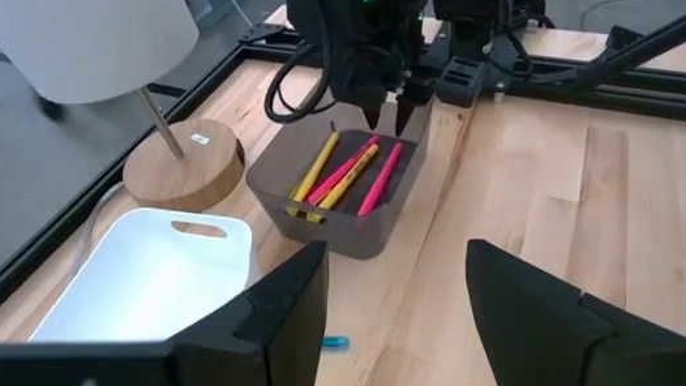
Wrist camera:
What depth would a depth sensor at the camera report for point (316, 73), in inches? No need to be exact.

26

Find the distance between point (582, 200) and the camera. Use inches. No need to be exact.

17

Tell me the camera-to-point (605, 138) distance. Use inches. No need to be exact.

19

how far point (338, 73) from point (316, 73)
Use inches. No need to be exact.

14

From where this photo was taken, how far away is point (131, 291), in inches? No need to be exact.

16

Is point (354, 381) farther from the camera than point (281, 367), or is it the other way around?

point (354, 381)

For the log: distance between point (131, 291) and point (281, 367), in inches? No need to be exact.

16

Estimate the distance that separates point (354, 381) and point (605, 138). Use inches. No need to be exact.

16

